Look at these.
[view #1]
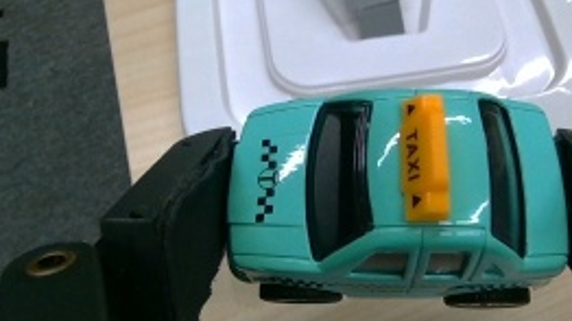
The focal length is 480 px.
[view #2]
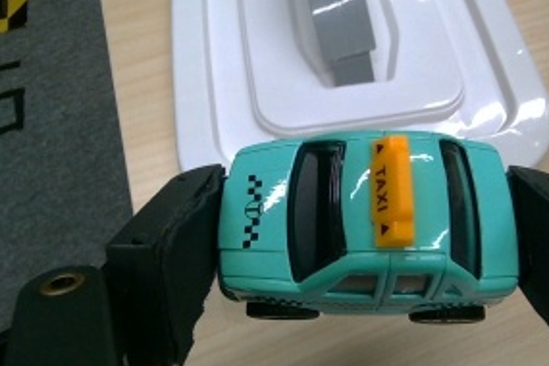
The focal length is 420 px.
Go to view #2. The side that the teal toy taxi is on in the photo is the right.
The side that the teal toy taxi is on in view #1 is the right.
